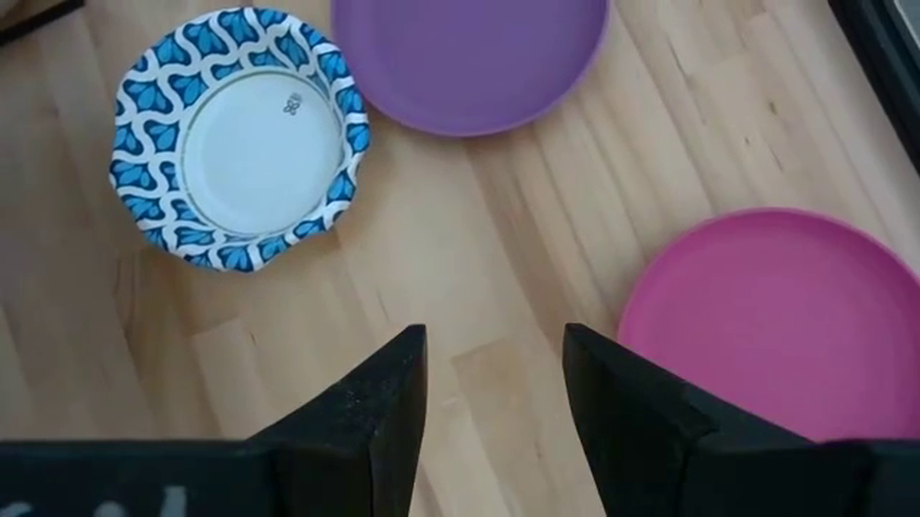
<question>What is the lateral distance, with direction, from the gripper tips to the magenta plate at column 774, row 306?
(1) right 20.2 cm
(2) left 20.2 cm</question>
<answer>(1)</answer>
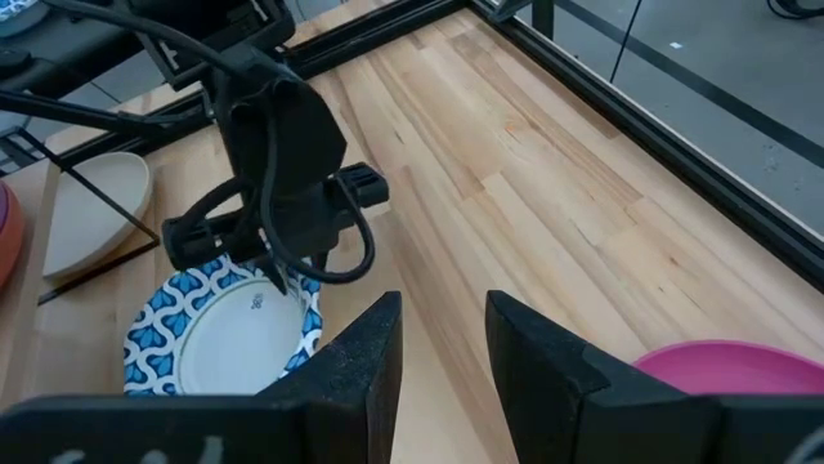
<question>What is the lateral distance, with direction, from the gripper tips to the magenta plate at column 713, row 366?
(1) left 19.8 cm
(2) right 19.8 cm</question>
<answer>(2)</answer>
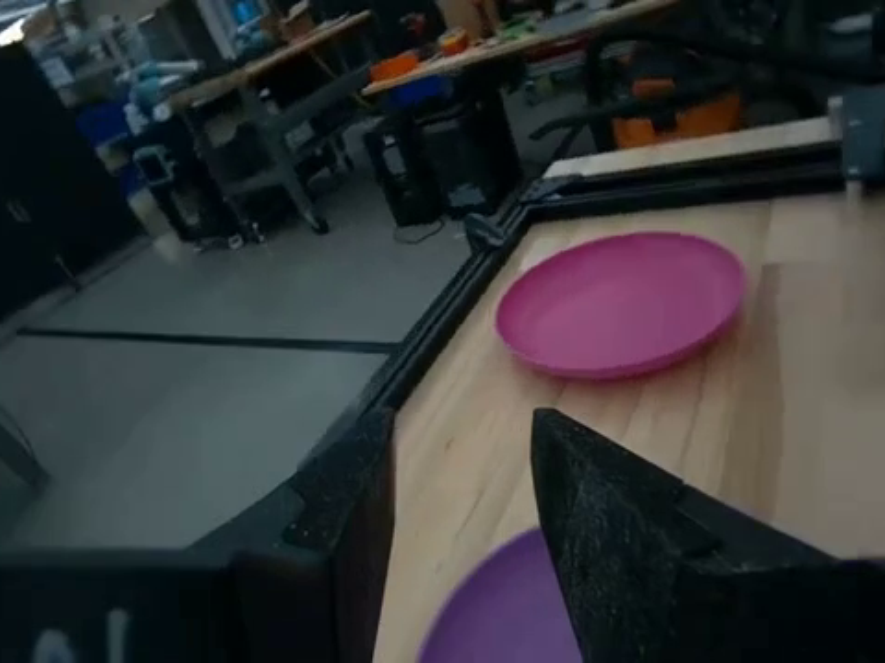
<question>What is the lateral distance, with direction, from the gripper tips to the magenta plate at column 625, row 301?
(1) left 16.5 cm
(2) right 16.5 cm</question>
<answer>(2)</answer>
